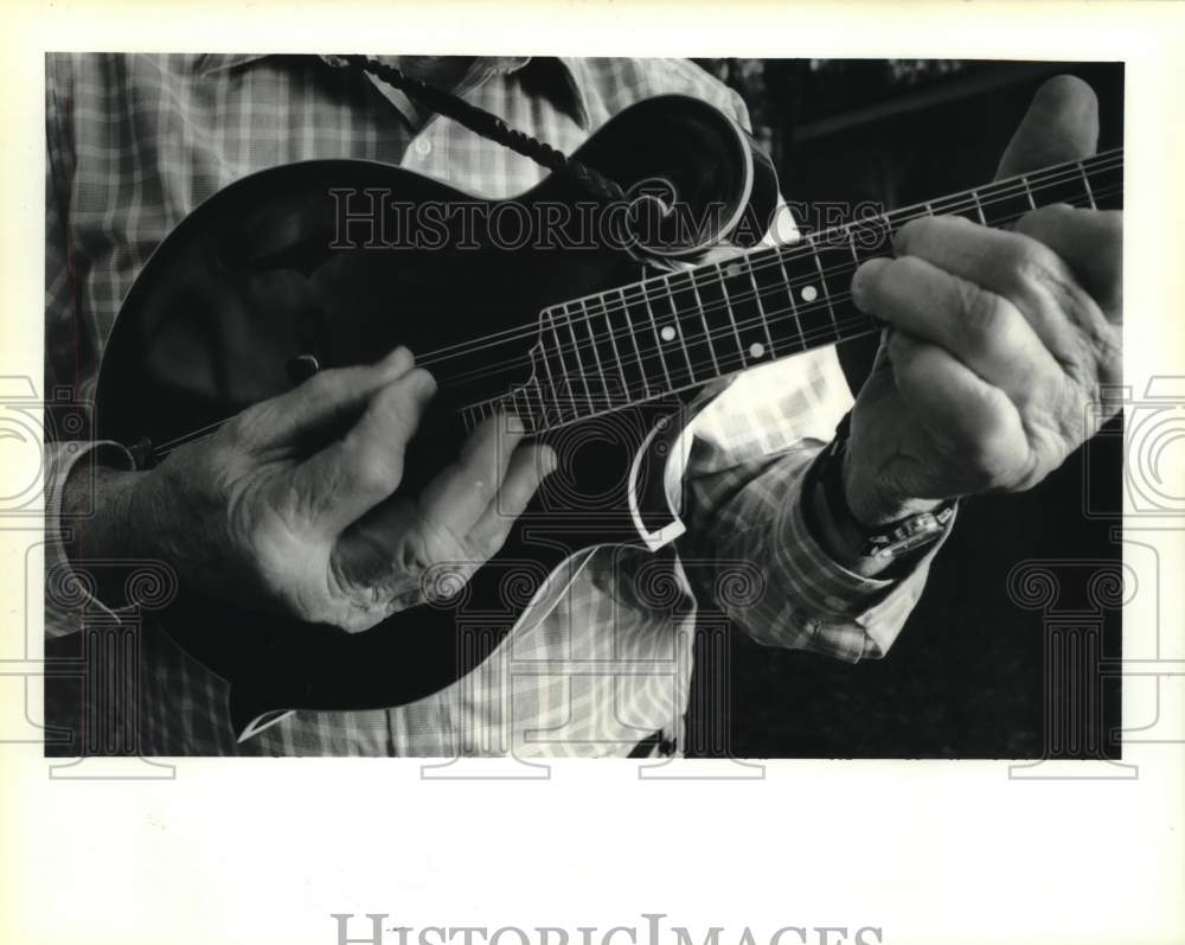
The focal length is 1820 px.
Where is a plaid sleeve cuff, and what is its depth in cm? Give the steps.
Position in the image: (818, 579)
Edges: (744, 491), (882, 655)
Span in pixels = √((882 - 744)² + (655 - 491)²) = 214 px
Real span ≈ 10.1 cm
Distance from the camera = focal length × real span / span in pixels = 1820 × 10.1 / 214 = 85.9 cm
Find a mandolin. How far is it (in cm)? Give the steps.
Position in the image: (494, 352)
Edges: (146, 459), (1120, 153)
Span in pixels = √((1120 - 146)² + (459 - 153)²) = 1021 px
Real span ≈ 47.2 cm
Distance from the camera = focal length × real span / span in pixels = 1820 × 47.2 / 1021 = 84.1 cm
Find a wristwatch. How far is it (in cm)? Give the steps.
Position in the image: (882, 535)
Edges: (814, 461), (926, 547)
Span in pixels = √((926 - 814)² + (547 - 461)²) = 141 px
Real span ≈ 6.5 cm
Distance from the camera = focal length × real span / span in pixels = 1820 × 6.5 / 141 = 83.9 cm
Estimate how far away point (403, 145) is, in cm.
84.9
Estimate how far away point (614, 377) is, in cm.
82.8
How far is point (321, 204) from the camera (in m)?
0.846
